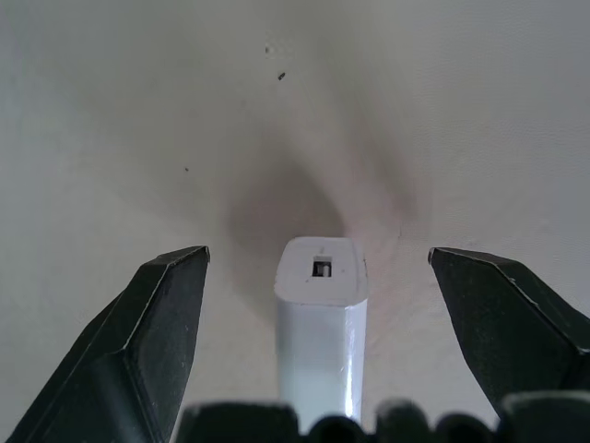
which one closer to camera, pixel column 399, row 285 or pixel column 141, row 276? Between pixel column 399, row 285 and pixel column 141, row 276, the lens is nearest to pixel column 141, row 276.
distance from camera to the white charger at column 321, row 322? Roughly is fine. Looking through the camera, the white charger at column 321, row 322 is about 8 cm away.
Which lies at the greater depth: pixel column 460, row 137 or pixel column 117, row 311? In this photo, of pixel column 460, row 137 and pixel column 117, row 311, the more distant one is pixel column 460, row 137.
